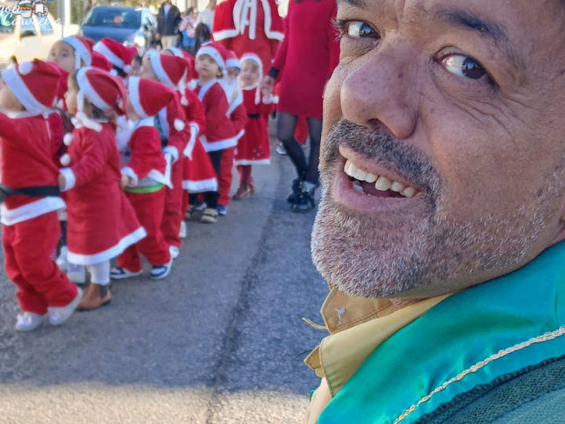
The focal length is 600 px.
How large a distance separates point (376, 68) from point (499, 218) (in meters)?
0.36

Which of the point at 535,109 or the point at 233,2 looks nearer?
the point at 535,109

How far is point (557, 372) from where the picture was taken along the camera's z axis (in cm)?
84

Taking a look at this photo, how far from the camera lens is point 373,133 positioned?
1163mm

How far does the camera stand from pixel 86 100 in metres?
3.64

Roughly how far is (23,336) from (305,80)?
3244mm

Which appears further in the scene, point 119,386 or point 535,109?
point 119,386

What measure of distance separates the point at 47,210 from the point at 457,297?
8.97ft

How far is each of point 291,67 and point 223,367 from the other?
3212 mm

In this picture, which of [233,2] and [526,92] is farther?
[233,2]

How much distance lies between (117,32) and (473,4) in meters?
4.85

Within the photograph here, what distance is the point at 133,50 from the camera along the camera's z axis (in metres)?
5.85

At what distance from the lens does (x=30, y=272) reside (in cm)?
327

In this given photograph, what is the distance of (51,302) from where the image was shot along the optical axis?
3.41m

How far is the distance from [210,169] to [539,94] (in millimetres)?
4417

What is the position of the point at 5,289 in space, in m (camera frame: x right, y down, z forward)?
(-1.81, 0.51, 3.91)

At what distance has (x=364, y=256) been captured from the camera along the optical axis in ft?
3.79

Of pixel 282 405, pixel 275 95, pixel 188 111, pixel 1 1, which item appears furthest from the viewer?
pixel 275 95

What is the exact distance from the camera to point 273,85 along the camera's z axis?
5.96m

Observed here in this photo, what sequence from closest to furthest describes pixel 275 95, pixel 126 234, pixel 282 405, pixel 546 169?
pixel 546 169 → pixel 282 405 → pixel 126 234 → pixel 275 95

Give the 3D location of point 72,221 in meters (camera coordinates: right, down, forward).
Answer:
(-1.29, 0.06, 3.67)

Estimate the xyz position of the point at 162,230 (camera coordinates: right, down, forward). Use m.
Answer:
(-0.93, 0.14, 4.66)

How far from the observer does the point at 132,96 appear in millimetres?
4105
